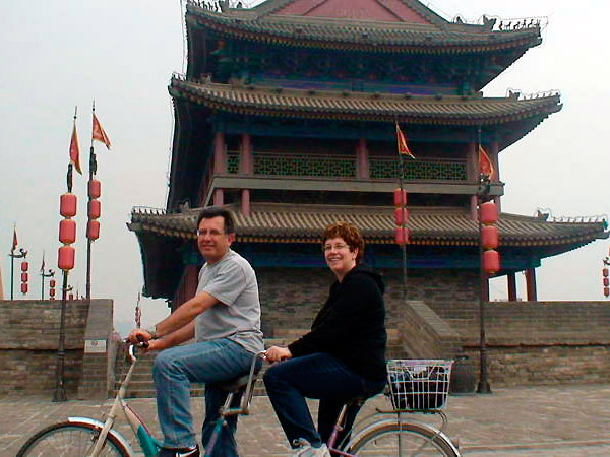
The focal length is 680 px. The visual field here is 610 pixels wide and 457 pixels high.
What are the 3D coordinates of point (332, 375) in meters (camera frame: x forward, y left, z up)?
(3.45, -0.14, -0.75)

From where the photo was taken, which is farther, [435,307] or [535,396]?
[435,307]

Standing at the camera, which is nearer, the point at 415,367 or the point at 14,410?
the point at 415,367

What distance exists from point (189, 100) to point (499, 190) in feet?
31.3

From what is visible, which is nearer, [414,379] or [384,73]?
[414,379]

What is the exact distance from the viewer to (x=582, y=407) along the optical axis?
10367 mm

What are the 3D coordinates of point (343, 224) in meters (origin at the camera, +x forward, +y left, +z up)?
(3.75, -0.21, 0.02)

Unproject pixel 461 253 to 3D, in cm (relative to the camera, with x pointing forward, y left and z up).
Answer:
(1988, -456, -73)

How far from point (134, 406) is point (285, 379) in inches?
322

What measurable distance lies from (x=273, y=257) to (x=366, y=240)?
2.63 metres

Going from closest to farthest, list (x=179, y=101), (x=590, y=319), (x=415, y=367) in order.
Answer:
1. (x=415, y=367)
2. (x=590, y=319)
3. (x=179, y=101)

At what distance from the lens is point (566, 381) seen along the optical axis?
48.8 feet

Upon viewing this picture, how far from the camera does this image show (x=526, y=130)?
2195cm

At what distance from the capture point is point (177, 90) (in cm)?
1859

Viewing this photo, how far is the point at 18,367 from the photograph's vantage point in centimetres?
1348

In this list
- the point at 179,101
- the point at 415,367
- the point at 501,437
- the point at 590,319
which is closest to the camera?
the point at 415,367

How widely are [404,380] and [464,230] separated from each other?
16.3m

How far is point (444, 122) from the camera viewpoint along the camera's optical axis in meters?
20.1

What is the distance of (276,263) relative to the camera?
18.9 m

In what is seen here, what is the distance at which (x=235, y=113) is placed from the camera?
19.4 metres

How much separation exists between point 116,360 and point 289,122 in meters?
9.19

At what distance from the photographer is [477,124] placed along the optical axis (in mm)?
20266

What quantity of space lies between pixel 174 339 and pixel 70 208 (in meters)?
11.2
